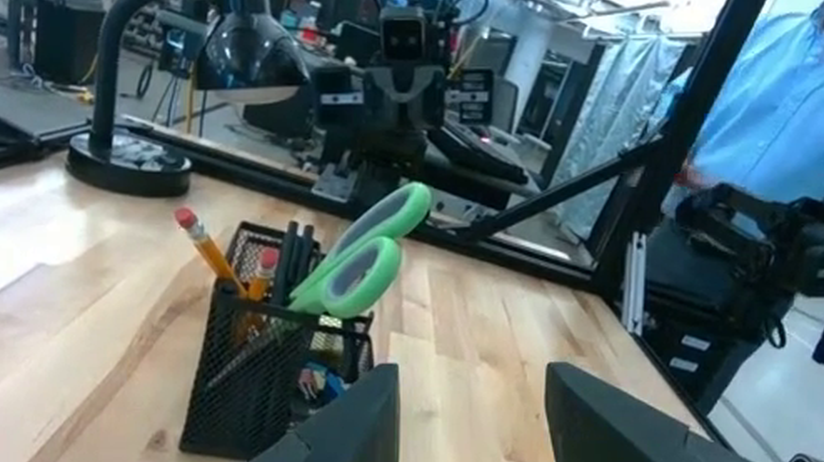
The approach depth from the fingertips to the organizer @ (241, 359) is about 5.1in.
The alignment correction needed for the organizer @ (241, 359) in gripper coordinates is 3.8in to the left and 2.4in down.
